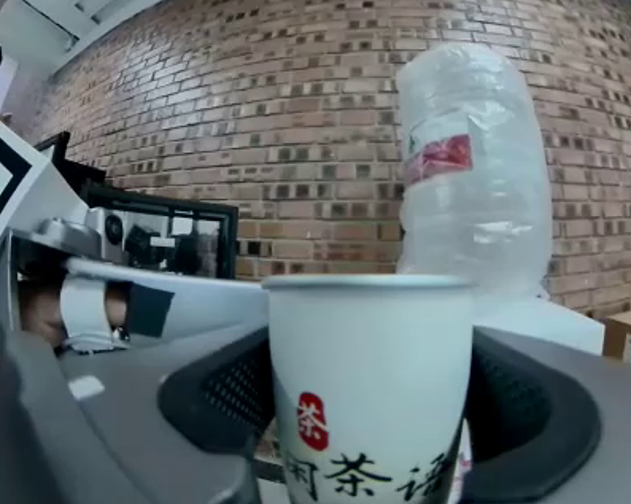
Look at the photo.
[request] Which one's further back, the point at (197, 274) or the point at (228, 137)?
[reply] point at (228, 137)
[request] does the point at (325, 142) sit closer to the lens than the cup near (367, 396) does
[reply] No
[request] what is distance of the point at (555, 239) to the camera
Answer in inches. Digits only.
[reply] 19.5
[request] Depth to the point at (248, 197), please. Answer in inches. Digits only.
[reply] 30.1
